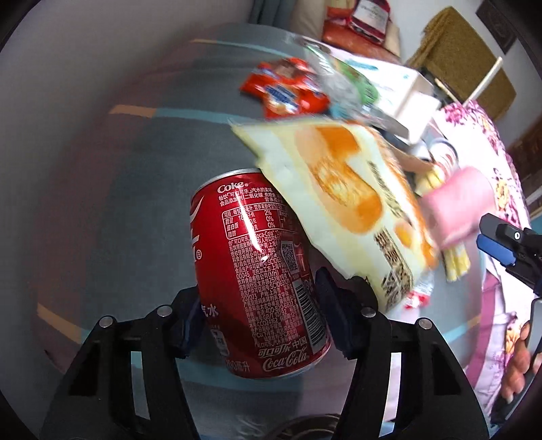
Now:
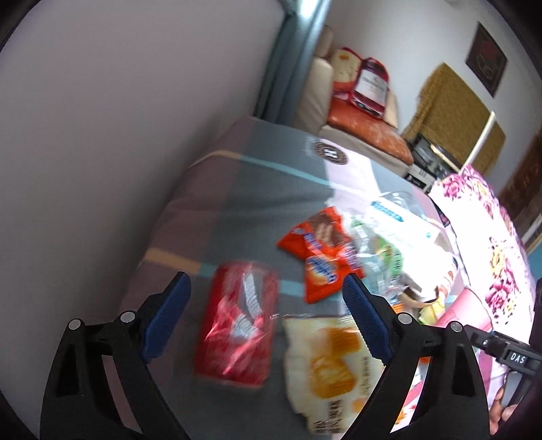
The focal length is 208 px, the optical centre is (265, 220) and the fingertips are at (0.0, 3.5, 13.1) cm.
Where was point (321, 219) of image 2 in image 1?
[282, 62]
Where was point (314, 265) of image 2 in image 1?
[272, 93]
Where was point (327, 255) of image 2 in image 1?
[285, 83]
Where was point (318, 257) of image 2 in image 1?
[276, 85]
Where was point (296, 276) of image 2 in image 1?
[256, 112]
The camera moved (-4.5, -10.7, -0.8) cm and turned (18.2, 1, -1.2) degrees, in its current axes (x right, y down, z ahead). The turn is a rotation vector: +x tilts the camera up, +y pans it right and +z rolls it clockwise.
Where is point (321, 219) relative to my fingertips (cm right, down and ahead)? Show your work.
Same point in image 1: (282, 62)
Lens distortion: too large to triangulate
Depth ≈ 23.5 cm
Right of the camera ≈ 6.5 cm
Down from the camera ≈ -0.2 cm
From the fingertips = (right, down, depth) − fingertips = (6.5, -0.2, 23.5) − (0.0, 3.5, 13.1) = (6.5, -3.7, 10.4) cm
Between the fingers? no
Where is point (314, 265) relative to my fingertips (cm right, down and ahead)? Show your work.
Same point in image 1: (272, 93)
Lens distortion: too large to triangulate
Depth ≈ 20.8 cm
Right of the camera ≈ 5.1 cm
Down from the camera ≈ 4.7 cm
From the fingertips = (right, down, depth) − fingertips = (5.1, 4.7, 20.8) − (0.0, 3.5, 13.1) = (5.1, 1.2, 7.7) cm
Between the fingers? no
